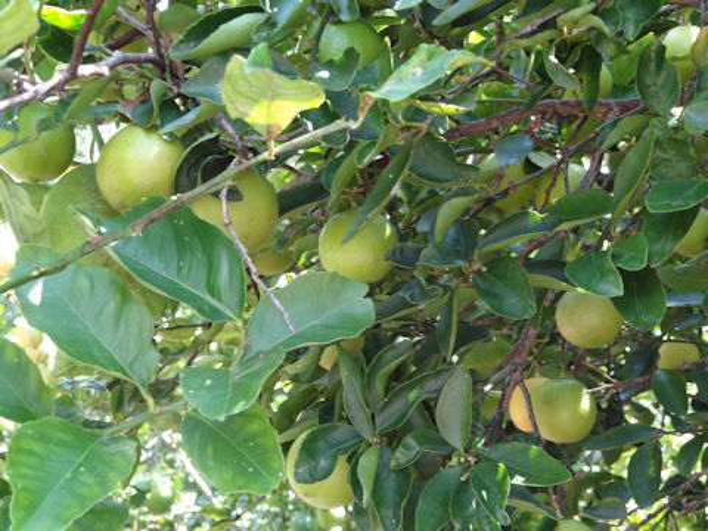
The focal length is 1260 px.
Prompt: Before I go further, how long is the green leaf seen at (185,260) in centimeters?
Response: 10.4cm

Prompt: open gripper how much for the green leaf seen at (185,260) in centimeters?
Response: 5.3cm

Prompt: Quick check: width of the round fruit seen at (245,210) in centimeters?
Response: 6.0cm

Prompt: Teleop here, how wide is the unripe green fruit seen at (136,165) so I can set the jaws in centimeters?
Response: 6.5cm

